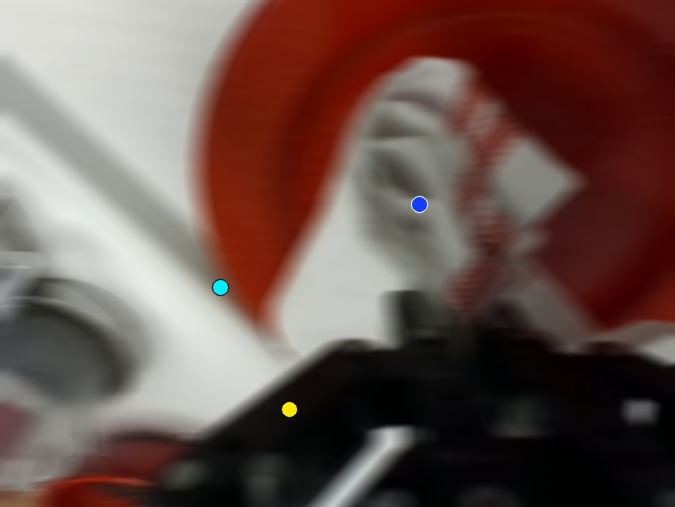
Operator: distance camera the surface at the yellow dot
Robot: 10.1 cm
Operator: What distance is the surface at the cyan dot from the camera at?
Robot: 28.2 cm
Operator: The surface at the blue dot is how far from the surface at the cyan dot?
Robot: 16.2 cm
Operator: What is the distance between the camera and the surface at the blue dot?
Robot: 14.9 cm
